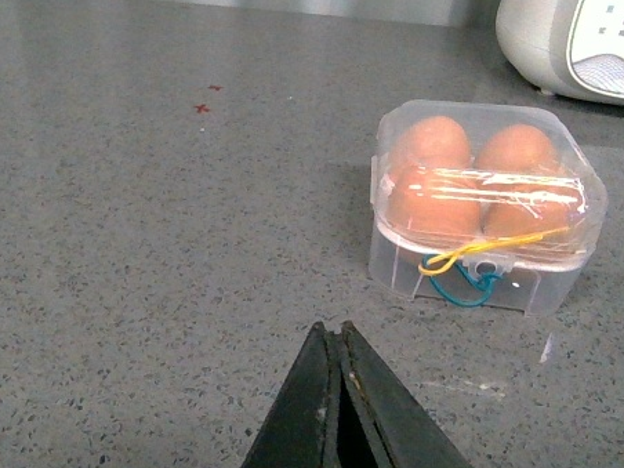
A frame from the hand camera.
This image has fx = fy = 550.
Prompt: Tell me the distance from the viewpoint to the box at (483, 205).
Response: About 24.8 cm

Prompt: Tell me the distance from the viewpoint to the spot at pixel (333, 164).
Response: About 37.4 cm

Prompt: Tell me the distance from the viewpoint to the spot at pixel (494, 245).
Response: About 24.2 cm

Prompt: Tell me the distance from the viewpoint to the spot at pixel (417, 135).
Response: About 28.5 cm

Prompt: Tell me the distance from the viewpoint to the spot at pixel (79, 235).
Response: About 28.4 cm

Prompt: Tell me the distance from the viewpoint to the spot at pixel (224, 334).
Response: About 23.8 cm

Prompt: So how far away from us is the spot at pixel (286, 283) in this picture?
Response: About 26.9 cm

Prompt: For the log: distance between the box at (483, 205) and the spot at pixel (79, 235)?
Response: About 20.2 cm

